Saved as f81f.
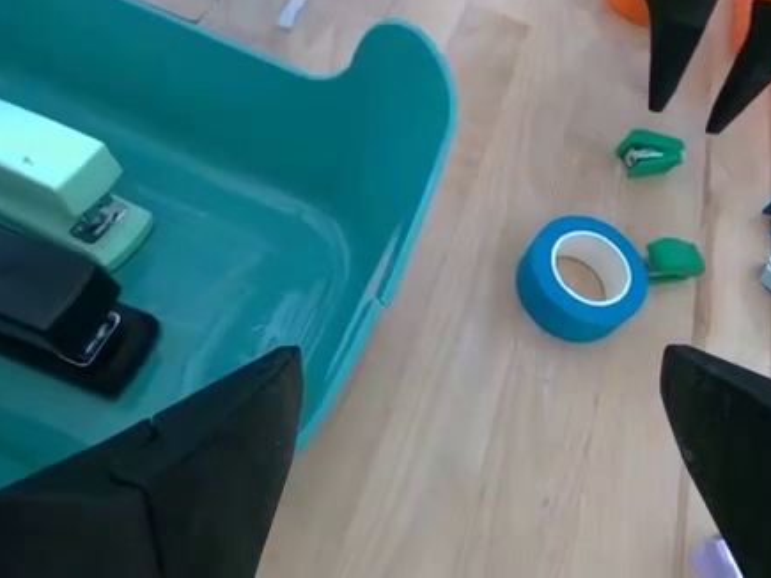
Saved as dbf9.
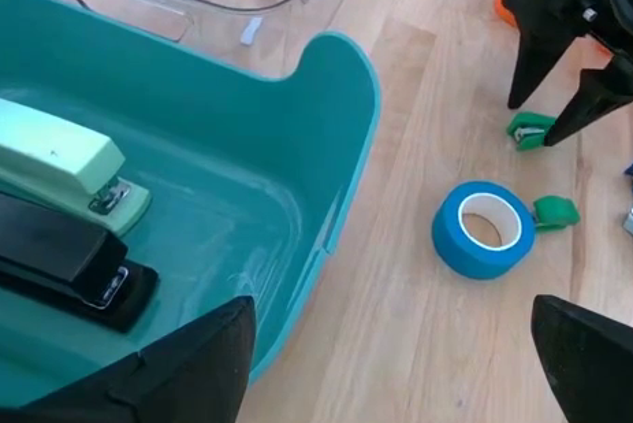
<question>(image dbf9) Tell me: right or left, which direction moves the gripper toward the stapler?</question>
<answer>left</answer>
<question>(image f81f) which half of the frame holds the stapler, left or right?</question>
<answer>left</answer>
